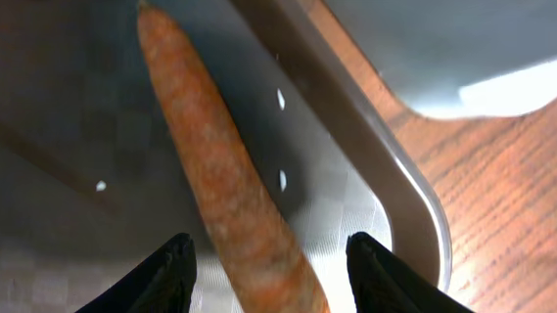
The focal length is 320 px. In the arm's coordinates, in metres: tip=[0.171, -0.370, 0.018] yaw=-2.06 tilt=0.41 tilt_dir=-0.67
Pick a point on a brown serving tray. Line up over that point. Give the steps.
Brown serving tray: at (364, 165)
Going straight down, the gripper lands at: (265, 249)
Error right in the picture: about 0.038 m
Error up in the picture: about 0.022 m
Picture right, in the arm's axes = (cos(yaw), sin(yaw)) = (cos(-2.06), sin(-2.06)) = (-0.470, -0.883)
Picture up, in the arm's axes = (-sin(yaw), cos(yaw)) = (0.883, -0.470)
Move = error right * picture right + error up * picture up = 0.038 * (-0.470, -0.883) + 0.022 * (0.883, -0.470) = (0.002, -0.044) m
Goal = tip + move = (0.171, -0.370) + (0.002, -0.044) = (0.173, -0.414) m
Distance to move = sqrt(0.002^2 + (-0.044)^2) = 0.044 m
Lined up already (within 0.02 m)? 0.044 >= 0.02, so no
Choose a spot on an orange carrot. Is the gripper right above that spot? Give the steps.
Orange carrot: at (217, 165)
Going straight down, the gripper lands at: (265, 249)
Error right in the picture: about -0.015 m
Error up in the picture: about 0.025 m
Picture right, in the arm's axes = (cos(yaw), sin(yaw)) = (cos(-2.06), sin(-2.06)) = (-0.470, -0.883)
Picture up, in the arm's axes = (-sin(yaw), cos(yaw)) = (0.883, -0.470)
Move = error right * picture right + error up * picture up = -0.015 * (-0.470, -0.883) + 0.025 * (0.883, -0.470) = (0.029, 0.001) m
Goal = tip + move = (0.171, -0.370) + (0.029, 0.001) = (0.200, -0.369) m
Distance to move = sqrt(0.029^2 + 0.001^2) = 0.029 m
Lined up (within 0.02 m)? 0.029 >= 0.02, so no
